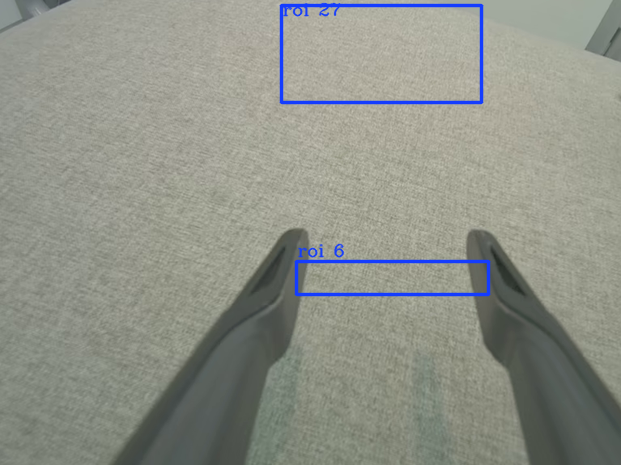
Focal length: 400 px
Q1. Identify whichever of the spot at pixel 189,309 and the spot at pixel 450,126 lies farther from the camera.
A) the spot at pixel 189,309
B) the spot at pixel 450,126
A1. B)

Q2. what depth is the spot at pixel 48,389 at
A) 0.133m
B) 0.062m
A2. A)

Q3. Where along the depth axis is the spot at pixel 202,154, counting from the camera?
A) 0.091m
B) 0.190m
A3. B)

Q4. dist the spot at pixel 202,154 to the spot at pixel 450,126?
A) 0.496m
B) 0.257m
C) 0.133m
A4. C)

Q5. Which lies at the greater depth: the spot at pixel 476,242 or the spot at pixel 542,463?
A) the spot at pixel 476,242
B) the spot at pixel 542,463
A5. A)

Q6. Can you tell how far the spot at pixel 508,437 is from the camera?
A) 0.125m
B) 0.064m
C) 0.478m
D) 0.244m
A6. A)

